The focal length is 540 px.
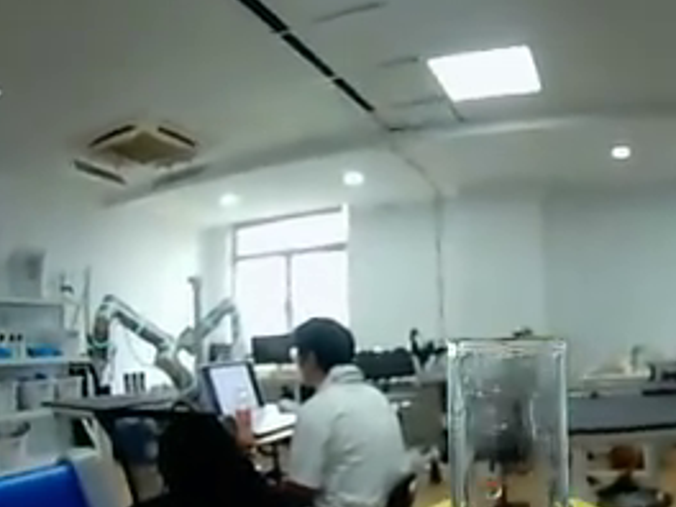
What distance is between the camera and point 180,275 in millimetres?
6007

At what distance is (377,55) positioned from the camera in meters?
2.950

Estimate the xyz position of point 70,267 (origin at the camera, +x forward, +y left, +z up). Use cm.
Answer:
(469.9, 256.6, -6.8)

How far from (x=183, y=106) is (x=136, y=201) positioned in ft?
5.979

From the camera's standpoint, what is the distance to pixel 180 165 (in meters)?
4.623

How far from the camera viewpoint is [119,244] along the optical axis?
17.344ft

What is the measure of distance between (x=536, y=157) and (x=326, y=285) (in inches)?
102.28

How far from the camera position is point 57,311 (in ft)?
14.639

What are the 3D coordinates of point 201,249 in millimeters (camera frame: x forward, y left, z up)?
(6376, 1652, 67)

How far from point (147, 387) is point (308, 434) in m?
2.278

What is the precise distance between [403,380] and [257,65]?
204.6cm

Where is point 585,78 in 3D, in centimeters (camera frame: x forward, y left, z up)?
(302.9, -147.0, 113.8)

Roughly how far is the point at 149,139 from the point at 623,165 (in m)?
3.978

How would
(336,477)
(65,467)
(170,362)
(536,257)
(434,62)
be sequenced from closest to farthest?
(65,467) < (336,477) < (170,362) < (434,62) < (536,257)

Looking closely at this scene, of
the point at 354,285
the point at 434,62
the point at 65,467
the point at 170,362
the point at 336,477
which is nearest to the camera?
the point at 65,467

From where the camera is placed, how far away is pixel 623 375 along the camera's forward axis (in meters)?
3.214

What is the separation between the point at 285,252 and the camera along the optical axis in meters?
6.090

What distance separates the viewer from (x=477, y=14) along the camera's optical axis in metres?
2.476

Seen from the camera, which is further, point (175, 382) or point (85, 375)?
point (85, 375)

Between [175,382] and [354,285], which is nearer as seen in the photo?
[175,382]

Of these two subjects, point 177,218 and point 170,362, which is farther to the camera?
point 177,218

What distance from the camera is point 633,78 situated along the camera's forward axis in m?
2.940

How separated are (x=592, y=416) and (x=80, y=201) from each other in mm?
4843
